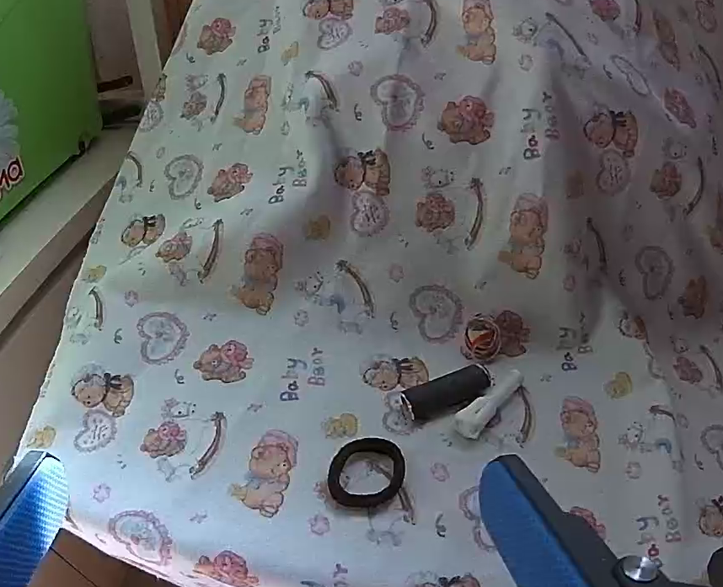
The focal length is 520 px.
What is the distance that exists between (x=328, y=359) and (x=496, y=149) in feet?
0.524

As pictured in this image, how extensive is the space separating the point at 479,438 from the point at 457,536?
0.057 meters

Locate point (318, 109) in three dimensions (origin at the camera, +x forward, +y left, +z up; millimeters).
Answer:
(309, 24, 115)

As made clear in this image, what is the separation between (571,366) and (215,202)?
251 mm

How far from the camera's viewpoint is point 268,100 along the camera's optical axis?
33.8cm

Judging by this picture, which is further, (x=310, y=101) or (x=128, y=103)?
(x=128, y=103)

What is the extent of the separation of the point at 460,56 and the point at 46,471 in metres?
0.308

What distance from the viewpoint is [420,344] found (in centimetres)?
30.6

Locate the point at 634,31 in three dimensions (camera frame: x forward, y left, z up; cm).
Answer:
(28.9, -19.6, 17.7)

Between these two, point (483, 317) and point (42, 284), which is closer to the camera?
point (483, 317)

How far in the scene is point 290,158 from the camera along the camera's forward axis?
0.322m

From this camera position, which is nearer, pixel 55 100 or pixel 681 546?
pixel 681 546

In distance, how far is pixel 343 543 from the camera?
21.2 centimetres

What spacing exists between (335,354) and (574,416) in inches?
5.63

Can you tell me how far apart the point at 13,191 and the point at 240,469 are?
1.039 ft

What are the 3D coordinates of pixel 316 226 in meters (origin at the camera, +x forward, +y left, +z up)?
(0.316, 0.027, 0.041)

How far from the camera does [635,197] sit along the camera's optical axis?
0.298m

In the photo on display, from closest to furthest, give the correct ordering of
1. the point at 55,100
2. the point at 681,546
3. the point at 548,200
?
1. the point at 681,546
2. the point at 548,200
3. the point at 55,100

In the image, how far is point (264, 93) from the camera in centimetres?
34.2

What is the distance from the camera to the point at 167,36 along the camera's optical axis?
18.09 inches

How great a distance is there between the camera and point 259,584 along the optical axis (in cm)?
20.3

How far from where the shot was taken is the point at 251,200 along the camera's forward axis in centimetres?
31.5

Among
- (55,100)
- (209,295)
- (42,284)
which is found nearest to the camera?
(209,295)
